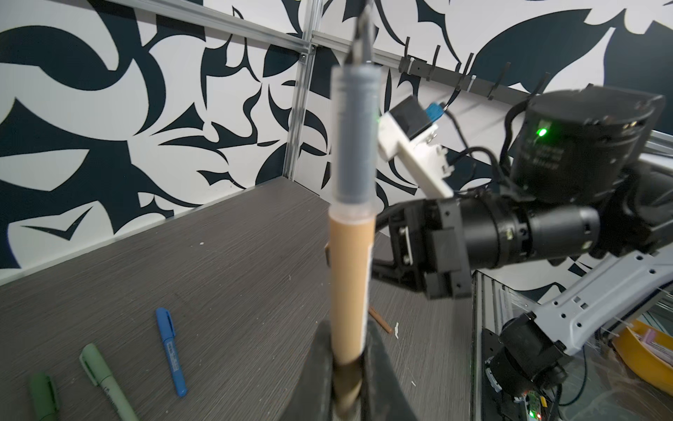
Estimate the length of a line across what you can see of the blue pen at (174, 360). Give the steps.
True size: about 13.5 cm
Edges: (161, 307), (184, 395)
Size in the image = sqrt((184 - 161)^2 + (395 - 307)^2) = 91 px
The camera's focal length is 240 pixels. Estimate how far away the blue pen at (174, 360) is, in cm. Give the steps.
Distance = focal length * true size / size in the image = 240 * 13.5 / 91 = 35.6 cm
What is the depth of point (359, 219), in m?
0.056
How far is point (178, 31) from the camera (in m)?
0.457
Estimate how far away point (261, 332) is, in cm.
40.7
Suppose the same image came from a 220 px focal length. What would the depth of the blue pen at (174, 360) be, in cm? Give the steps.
Distance = focal length * true size / size in the image = 220 * 13.5 / 91 = 32.6 cm
